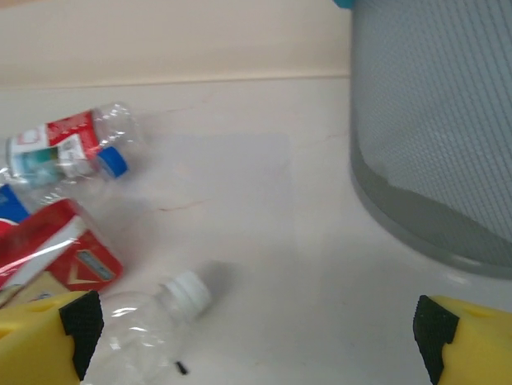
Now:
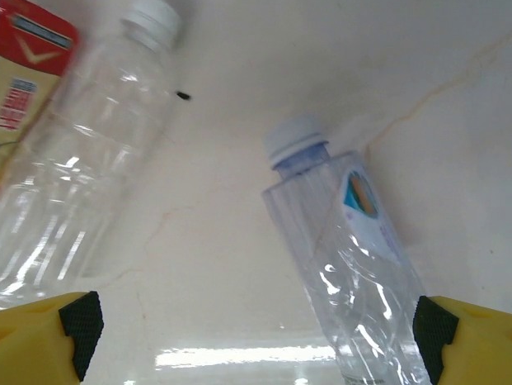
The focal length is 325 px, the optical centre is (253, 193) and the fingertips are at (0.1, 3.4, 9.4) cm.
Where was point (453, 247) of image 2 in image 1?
out of view
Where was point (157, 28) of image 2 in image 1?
[186, 302]
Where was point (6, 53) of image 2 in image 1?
[55, 271]
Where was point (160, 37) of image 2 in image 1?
[185, 310]
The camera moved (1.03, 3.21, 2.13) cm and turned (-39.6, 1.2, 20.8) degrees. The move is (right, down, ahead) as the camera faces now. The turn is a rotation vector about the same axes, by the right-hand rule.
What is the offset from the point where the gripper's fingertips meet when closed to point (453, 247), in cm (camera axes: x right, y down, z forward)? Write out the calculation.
In image 1: out of view, so can't triangulate
Depth by eye ≈ 18.2 cm
Right of the camera ≈ 11.4 cm
Down from the camera ≈ 3.1 cm
Offset = (right, down, depth) - fingertips = (11.4, 3.1, 18.2) - (0.1, 3.4, 9.4) = (11.3, -0.3, 8.8) cm
Between the fingers? no
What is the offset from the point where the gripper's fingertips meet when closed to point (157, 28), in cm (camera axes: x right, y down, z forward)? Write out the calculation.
In image 1: (186, 302)
Lens distortion: small
With the camera's turn undone = (186, 302) rotated by (39.6, -1.2, -20.8) degrees = (181, 92)
Parallax in y = 92 - 28 = 64 px
Pixels from centre = 92 - 193 = -101 px
Depth = (focal length · move down - pixels from centre · move ahead) / parallax = (325 · 3.21 - (-101) · 2.13) / 64 = (1043.25 - (-215.13)) / 64 = 1258.38 / 64 = 19.7 cm
Right of the camera = (x - centre x) · depth / focal length = (157 - 253) · 19.7 / 325 = -5.8 cm
Down from the camera = (y - centre y) · depth / focal length = (28 - 193) · 19.7 / 325 = -10.0 cm
Offset = (right, down, depth) - fingertips = (-5.8, -10.0, 19.7) - (0.1, 3.4, 9.4) = (-5.9, -13.4, 10.3) cm
Between the fingers? no
